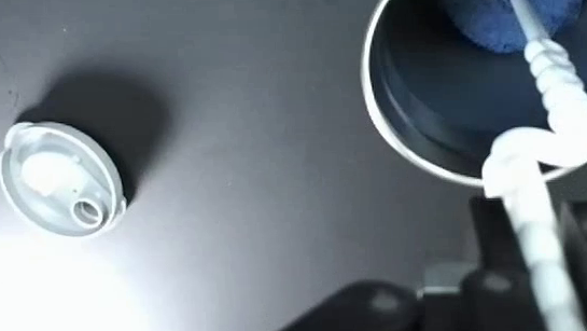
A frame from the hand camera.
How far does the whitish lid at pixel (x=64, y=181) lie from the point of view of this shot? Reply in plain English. The whitish lid at pixel (x=64, y=181) lies at roughly 0.569 meters from the camera.
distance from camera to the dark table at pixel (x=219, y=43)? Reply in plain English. Looking through the camera, the dark table at pixel (x=219, y=43) is about 0.507 meters away.
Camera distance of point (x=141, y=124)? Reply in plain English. The range from the camera to point (x=141, y=124) is 0.552 meters.
